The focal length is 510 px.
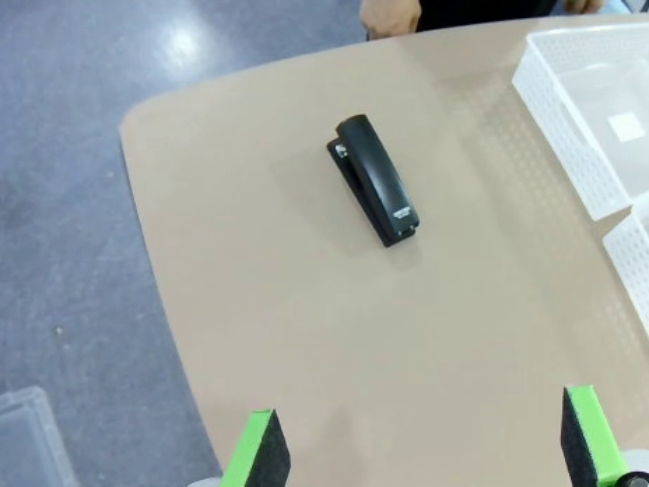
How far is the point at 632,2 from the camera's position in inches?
63.14

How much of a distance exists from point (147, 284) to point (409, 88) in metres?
1.060

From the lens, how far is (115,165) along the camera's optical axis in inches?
58.60

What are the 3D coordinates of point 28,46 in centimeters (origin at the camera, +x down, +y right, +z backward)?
(-76.4, -115.8, -163.6)

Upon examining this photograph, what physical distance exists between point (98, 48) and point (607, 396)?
1859 mm

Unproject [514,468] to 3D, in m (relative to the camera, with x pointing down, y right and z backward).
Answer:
(0.203, 0.168, -0.404)

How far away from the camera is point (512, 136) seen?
0.526 m

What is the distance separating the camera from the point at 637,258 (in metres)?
0.438

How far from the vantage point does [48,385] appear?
4.064 feet

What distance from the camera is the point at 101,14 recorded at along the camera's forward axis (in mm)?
1701

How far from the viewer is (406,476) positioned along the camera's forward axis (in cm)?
39.7

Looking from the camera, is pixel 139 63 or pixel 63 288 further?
pixel 139 63

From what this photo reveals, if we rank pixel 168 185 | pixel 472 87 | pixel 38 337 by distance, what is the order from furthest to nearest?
pixel 38 337
pixel 472 87
pixel 168 185

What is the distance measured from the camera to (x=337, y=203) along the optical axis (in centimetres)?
47.7

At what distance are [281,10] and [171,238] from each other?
1550mm

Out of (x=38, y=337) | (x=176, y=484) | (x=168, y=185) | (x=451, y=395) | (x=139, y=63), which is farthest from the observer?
(x=139, y=63)

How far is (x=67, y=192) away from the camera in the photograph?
4.750ft

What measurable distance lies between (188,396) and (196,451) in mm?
146

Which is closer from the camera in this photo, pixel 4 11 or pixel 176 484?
pixel 176 484

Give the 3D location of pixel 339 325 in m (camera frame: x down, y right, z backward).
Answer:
(0.071, 0.012, -0.438)

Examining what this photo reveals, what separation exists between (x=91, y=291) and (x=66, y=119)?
0.618m

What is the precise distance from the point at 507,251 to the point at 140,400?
3.635ft
